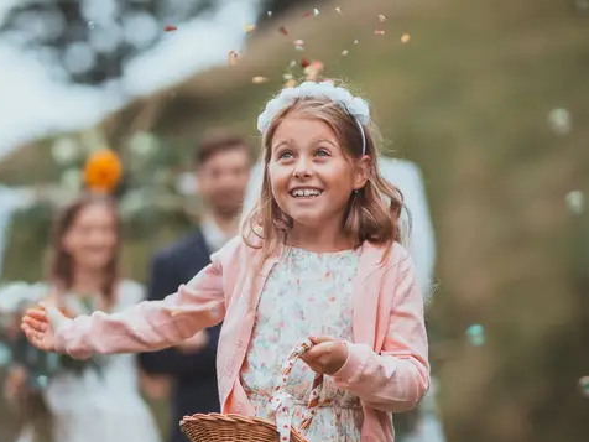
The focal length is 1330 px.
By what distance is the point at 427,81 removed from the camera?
10047mm

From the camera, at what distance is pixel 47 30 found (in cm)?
869

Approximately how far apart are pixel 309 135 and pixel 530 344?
7289 millimetres

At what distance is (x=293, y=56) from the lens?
346 inches

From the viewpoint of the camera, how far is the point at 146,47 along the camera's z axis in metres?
8.66

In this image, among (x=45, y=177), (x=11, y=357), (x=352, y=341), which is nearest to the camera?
(x=352, y=341)

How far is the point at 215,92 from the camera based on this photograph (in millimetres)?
9439

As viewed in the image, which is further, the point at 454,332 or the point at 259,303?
the point at 454,332

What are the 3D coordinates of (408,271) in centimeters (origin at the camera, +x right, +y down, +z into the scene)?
(22, 10, 252)

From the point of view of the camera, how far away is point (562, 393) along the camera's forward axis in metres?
9.41

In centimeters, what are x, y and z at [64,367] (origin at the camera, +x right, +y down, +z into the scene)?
(-81, 52, 466)

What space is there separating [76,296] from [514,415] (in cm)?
507

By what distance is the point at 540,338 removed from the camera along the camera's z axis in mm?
9560

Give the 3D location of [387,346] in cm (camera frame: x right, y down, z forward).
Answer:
(17, 23, 243)

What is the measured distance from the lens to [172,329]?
2609 millimetres

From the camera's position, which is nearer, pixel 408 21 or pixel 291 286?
pixel 291 286

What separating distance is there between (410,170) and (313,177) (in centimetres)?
202

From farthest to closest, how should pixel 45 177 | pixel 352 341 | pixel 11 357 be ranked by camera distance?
pixel 45 177
pixel 11 357
pixel 352 341

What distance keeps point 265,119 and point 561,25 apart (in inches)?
313

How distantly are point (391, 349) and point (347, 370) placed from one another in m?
0.17

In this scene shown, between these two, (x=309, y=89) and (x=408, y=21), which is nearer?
(x=309, y=89)

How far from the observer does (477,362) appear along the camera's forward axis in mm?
9524

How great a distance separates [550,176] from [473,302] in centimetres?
110
